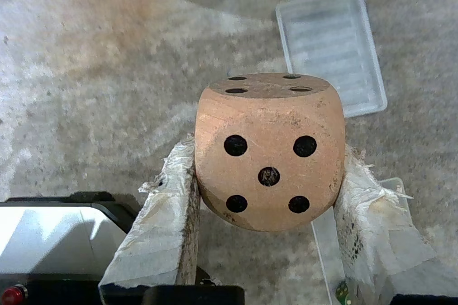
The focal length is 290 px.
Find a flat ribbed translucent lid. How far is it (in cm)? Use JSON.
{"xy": [331, 50], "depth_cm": 62.0}
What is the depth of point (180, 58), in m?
0.65
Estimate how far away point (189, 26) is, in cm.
64.7
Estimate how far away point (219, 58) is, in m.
0.64
